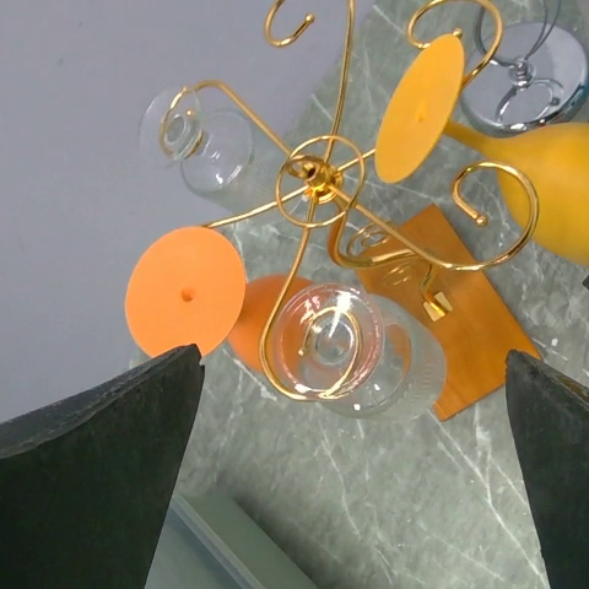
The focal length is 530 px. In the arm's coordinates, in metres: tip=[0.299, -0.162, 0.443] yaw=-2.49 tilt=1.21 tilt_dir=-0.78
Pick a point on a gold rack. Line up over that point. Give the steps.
Gold rack: at (306, 166)
Going straight down, the gripper lands at: (514, 433)
Error right in the picture ~ -0.068 m
Error up in the picture ~ 0.127 m
Picture right, in the arm's axes = (cos(yaw), sin(yaw)) = (cos(-2.49), sin(-2.49)) = (-0.795, -0.606)
Picture up, in the arm's axes = (-sin(yaw), cos(yaw)) = (0.606, -0.795)
Move = error right * picture right + error up * picture up = -0.068 * (-0.795, -0.606) + 0.127 * (0.606, -0.795) = (0.131, -0.060) m
Target = tip + move = (0.299, -0.162) + (0.131, -0.060) = (0.430, -0.222) m
Length of the move = sqrt(0.131**2 + (-0.060)**2) = 0.144 m
Lined up already (within 0.02 m)? 0.144 >= 0.02, so no
